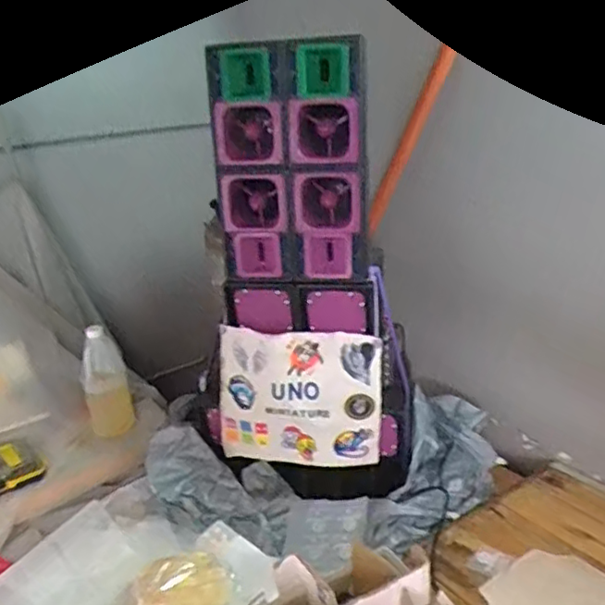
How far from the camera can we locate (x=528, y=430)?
140.6 cm

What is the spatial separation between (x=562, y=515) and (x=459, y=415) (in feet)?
0.919

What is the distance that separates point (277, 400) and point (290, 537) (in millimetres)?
258

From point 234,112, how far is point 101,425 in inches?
26.86

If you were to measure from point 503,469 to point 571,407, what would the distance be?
277 millimetres

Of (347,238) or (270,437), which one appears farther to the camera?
(270,437)

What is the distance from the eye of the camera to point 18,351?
127.3cm

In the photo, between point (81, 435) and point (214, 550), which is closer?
point (214, 550)

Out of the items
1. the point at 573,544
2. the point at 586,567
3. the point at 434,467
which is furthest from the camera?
the point at 434,467

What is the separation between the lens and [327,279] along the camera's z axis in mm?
1028

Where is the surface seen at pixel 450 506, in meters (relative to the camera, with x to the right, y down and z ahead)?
(0.254, 0.349, 1.072)

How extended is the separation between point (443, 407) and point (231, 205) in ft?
1.999

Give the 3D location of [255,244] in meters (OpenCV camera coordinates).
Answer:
(-0.078, -0.096, 1.042)

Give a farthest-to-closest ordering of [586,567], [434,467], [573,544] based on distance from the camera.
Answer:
[434,467], [573,544], [586,567]

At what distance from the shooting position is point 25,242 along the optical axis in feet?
4.684

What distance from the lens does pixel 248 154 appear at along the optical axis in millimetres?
1011

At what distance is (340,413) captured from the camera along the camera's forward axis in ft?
3.603

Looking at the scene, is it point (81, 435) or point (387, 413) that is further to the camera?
point (81, 435)

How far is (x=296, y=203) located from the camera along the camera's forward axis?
1001 mm

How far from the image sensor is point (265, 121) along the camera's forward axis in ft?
3.277

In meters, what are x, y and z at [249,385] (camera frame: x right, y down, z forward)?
(-0.095, 0.147, 1.114)

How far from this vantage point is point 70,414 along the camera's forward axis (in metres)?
1.267

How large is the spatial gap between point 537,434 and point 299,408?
61.5 cm
